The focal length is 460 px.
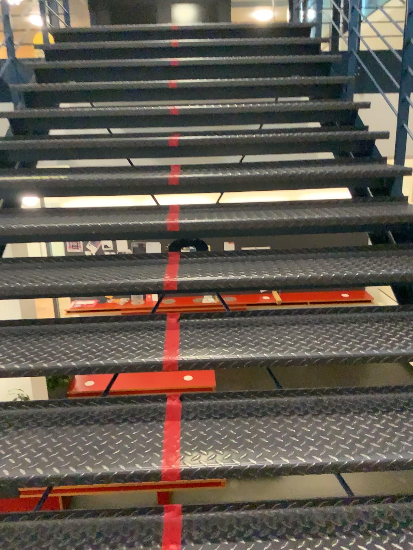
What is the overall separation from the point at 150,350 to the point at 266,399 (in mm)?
413

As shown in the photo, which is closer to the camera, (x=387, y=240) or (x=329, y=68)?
(x=387, y=240)

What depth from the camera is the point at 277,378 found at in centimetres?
149

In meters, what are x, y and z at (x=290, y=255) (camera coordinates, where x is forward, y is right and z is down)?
(1.90, 0.35, -0.06)

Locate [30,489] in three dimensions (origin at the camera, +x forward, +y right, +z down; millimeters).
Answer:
(1244, -479, 603)

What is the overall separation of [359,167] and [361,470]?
154 cm

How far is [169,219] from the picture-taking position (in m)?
2.11

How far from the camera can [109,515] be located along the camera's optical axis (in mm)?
1237

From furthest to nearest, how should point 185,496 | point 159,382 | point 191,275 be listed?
point 191,275 → point 159,382 → point 185,496

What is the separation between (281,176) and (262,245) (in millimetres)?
468

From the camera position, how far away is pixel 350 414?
1.41m

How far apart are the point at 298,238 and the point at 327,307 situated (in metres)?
0.42

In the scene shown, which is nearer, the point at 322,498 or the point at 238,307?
the point at 322,498

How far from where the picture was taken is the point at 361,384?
59.2 inches

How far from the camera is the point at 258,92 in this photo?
2846mm

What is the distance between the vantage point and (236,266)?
1797mm

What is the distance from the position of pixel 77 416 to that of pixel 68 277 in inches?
21.4

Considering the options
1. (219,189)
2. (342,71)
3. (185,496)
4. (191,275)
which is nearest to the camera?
(185,496)

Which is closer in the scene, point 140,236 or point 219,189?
point 140,236

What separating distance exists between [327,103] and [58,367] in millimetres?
2281

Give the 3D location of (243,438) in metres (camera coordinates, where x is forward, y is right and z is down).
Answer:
(1.31, 0.11, 0.49)

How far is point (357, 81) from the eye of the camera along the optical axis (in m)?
2.89

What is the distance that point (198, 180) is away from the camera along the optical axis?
2344mm
